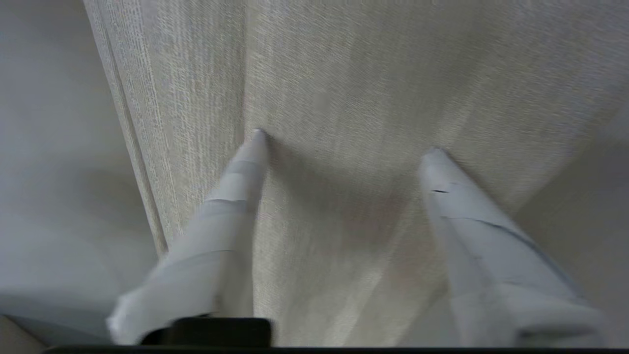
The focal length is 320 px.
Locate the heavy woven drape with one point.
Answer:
[373, 83]

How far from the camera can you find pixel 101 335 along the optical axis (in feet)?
2.780
